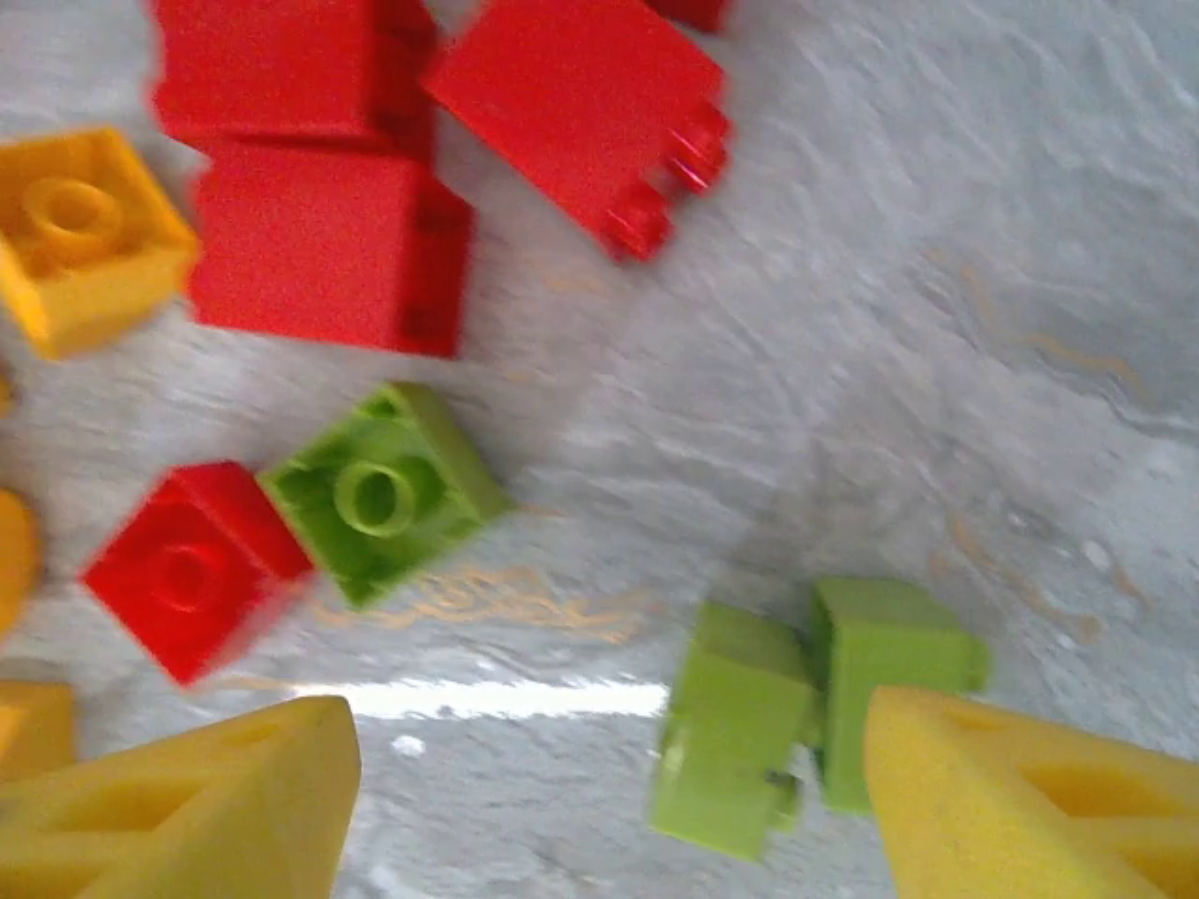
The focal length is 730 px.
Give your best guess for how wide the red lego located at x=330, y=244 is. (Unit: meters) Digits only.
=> 0.03
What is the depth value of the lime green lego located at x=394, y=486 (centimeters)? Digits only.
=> 15
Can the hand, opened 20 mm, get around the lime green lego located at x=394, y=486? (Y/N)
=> N
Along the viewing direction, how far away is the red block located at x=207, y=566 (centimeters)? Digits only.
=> 14
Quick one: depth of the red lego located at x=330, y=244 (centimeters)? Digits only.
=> 12
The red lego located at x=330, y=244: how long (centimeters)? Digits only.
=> 5
